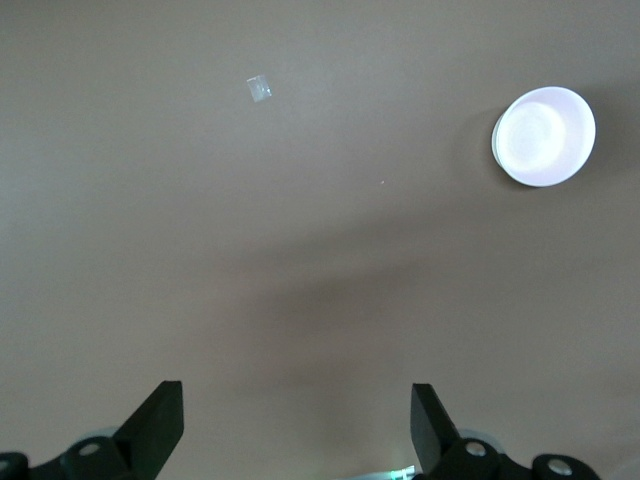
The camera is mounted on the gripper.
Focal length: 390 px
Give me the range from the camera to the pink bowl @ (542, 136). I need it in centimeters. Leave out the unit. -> 50.4
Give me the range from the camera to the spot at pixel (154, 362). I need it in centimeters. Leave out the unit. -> 59.8
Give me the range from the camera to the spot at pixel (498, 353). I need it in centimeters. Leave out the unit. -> 57.7
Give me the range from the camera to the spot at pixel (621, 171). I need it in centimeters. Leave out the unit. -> 51.2
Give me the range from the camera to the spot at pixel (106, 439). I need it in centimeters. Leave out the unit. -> 10.9
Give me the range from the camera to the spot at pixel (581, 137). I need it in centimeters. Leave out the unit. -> 48.4
